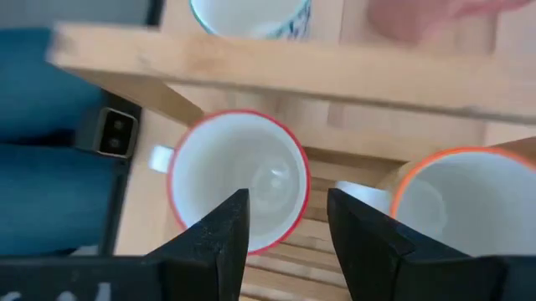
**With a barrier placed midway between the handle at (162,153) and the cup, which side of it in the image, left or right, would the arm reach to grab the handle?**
Left

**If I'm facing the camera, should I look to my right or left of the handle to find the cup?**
Left

